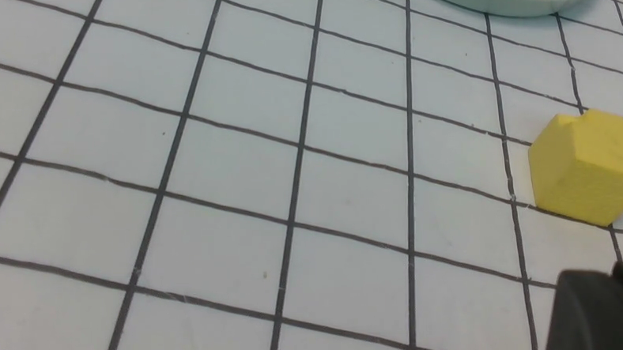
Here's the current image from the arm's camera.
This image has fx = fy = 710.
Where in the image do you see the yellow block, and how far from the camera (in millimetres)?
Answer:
<588, 167>, 285 millimeters
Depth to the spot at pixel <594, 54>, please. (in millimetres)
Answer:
404 millimeters
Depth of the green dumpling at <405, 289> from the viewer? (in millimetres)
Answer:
no green dumpling in this image
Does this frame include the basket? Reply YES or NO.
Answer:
NO
